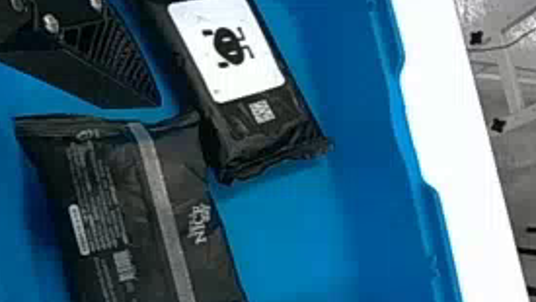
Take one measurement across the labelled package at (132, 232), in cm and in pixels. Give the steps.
Physical size ≈ 7.6 cm
Opposite edges: (65, 250), (216, 210)
Size in pixels = √((216 − 65)² + (250 − 210)²) = 156 px
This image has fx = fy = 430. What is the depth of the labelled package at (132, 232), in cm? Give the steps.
Distance = focal length × physical size / size in pixels = 430 × 7.6 / 156 = 20.9 cm
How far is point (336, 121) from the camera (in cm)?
31.2
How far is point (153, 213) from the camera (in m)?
0.215
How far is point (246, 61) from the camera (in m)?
0.270
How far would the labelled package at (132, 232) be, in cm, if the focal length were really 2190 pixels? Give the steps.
Distance = focal length × physical size / size in pixels = 2190 × 7.6 / 156 = 106.7 cm
